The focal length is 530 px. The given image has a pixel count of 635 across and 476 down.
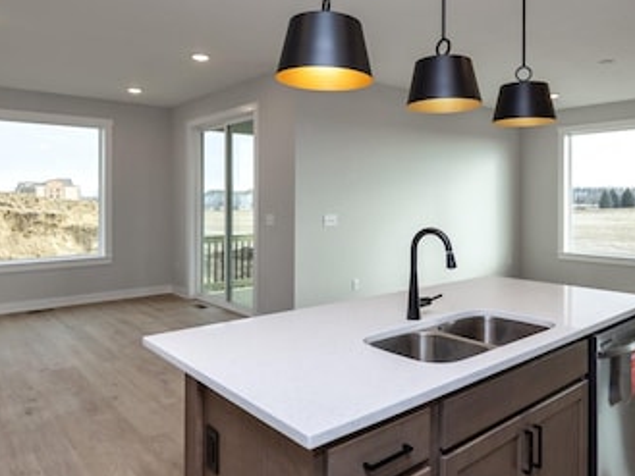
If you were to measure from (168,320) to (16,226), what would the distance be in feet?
7.34

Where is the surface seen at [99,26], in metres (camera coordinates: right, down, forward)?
(-1.56, -1.56, 4.06)

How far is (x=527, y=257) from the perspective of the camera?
7.37 metres

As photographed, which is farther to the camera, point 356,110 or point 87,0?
point 356,110

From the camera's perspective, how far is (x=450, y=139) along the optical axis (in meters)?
6.38

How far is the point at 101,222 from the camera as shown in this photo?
23.4 feet

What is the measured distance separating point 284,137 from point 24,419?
121 inches

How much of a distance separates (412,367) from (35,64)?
5163mm

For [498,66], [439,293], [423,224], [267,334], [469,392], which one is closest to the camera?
[469,392]

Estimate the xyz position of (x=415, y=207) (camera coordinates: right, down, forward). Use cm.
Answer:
(117, -36, 605)

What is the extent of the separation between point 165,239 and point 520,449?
21.6 ft

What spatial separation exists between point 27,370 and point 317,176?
2.87 metres

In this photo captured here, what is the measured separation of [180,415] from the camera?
3.40 metres

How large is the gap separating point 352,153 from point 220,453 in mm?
4273

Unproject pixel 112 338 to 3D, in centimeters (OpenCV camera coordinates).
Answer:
(-188, 94, 528)

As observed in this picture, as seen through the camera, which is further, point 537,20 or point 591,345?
point 537,20

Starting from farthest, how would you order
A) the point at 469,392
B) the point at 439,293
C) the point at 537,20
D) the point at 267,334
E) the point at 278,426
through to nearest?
the point at 537,20 → the point at 439,293 → the point at 267,334 → the point at 469,392 → the point at 278,426

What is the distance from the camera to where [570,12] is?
11.1ft

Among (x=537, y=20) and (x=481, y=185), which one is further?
(x=481, y=185)

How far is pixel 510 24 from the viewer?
3658 millimetres

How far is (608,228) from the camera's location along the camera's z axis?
21.3 feet

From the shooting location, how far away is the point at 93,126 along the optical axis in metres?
6.95

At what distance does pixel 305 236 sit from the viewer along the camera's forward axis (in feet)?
17.0
